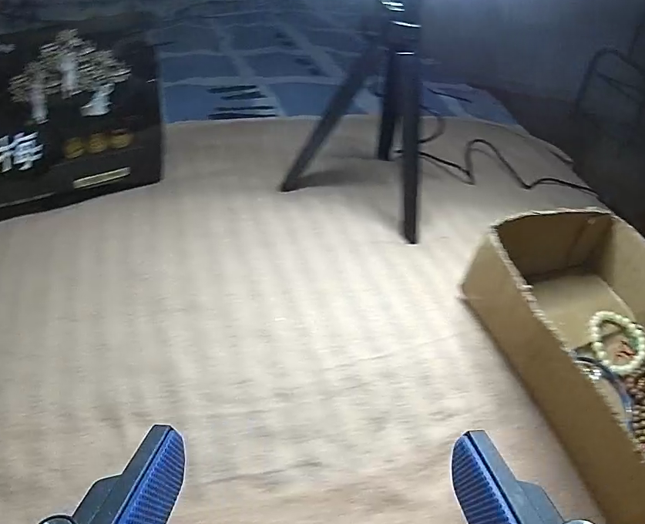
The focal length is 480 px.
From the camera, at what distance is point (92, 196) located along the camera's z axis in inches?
14.63

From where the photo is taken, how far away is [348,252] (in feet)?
1.197

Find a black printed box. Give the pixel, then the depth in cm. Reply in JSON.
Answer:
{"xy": [28, 128], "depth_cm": 31.4}

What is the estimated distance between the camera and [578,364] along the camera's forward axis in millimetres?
227

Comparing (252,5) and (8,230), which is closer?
(8,230)

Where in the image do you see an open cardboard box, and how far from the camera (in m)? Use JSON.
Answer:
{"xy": [536, 320], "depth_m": 0.256}

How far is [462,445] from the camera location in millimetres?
105

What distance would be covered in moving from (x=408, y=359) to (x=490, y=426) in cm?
6.8

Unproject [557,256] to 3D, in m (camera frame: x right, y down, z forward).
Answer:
(0.198, -0.009, 0.368)

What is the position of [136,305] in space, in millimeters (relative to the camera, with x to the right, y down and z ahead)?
(-122, 27, 293)

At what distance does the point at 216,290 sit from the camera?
1.030ft

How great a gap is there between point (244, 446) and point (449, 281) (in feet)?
0.670

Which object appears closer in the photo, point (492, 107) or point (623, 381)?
point (623, 381)

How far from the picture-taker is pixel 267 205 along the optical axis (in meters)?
0.396

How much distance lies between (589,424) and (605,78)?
1.932m

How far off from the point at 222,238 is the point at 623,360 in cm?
32.7

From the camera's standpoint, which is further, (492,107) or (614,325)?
(492,107)

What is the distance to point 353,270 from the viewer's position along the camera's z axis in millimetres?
350

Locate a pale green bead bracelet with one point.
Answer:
[617, 344]

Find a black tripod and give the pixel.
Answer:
(394, 112)

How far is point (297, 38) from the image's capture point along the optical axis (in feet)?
2.765
